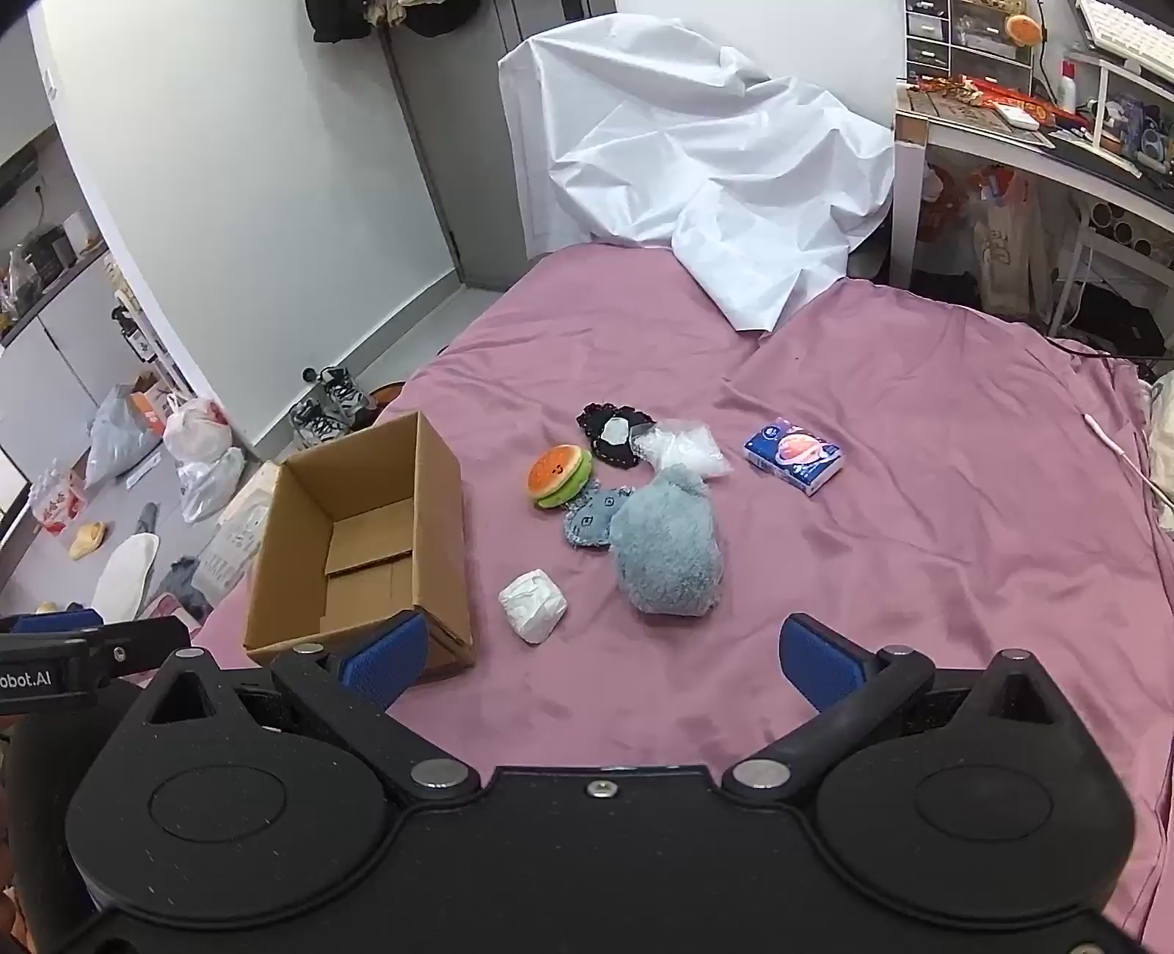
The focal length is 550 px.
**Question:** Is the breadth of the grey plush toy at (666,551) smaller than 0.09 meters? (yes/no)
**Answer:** yes

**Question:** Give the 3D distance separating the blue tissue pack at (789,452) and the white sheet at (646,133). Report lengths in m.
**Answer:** Looks like 0.650 meters.

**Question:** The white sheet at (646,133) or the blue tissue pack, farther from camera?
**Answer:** Probably the white sheet.

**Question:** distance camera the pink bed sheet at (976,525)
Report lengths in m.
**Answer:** About 0.367 meters from the camera.

